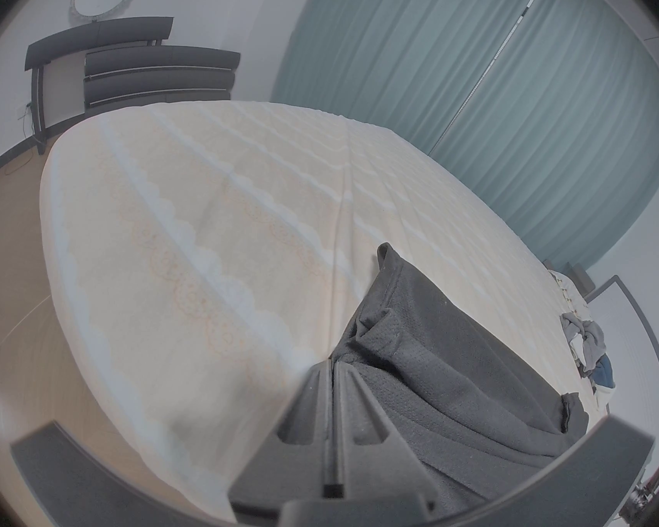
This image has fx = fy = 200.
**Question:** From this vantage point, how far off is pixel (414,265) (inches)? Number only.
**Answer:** 7.9

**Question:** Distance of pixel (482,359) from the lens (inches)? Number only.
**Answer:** 5.4

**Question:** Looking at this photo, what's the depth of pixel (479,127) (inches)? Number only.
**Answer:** 40.3

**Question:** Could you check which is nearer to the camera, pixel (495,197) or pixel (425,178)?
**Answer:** pixel (425,178)

